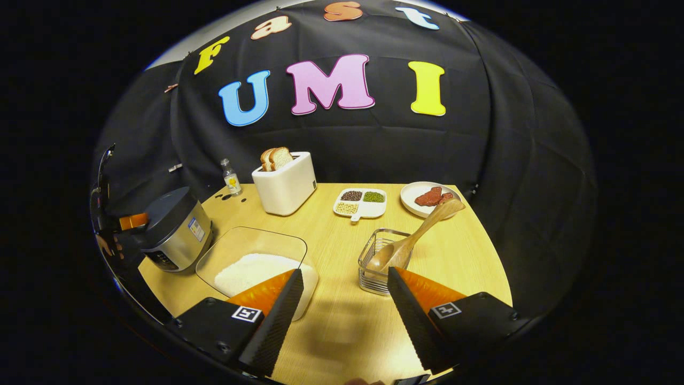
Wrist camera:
[request] Compute the depth of the tabletop at pixel x=342, y=321 in camera coordinates. Report lengths in inches.
[reply] It's roughly 8.5 in from the lens.
[request] Length of the straight line joining the plate at pixel x=411, y=195 and the wooden spoon at pixel x=414, y=238 in inches?
[reply] Straight line: 13.7 in.
[request] What's the z-distance of the small bottle at pixel x=231, y=182 from the camera in inches?
[reply] 24.7 in from the camera.
[request] Is the wooden spoon at pixel x=414, y=238 further back in the scene than the white toaster at pixel x=286, y=184? Write 1 for yes and 0 for no.
[reply] 0
[request] how about the plate at pixel x=411, y=195, is it farther than 40 in from the camera
Write 1 for yes and 0 for no.
[reply] 0
[request] From the camera, how far is pixel x=372, y=222 in inches?
[reply] About 18.0 in.
[request] From the camera's point of view, is pixel x=375, y=279 or pixel x=407, y=295 farther away?
[reply] Pixel x=375, y=279 is the farther one.
[request] How far from pixel x=309, y=236 is the white toaster at pixel x=286, y=184 in inches?
[reply] Approximately 7.0 in.
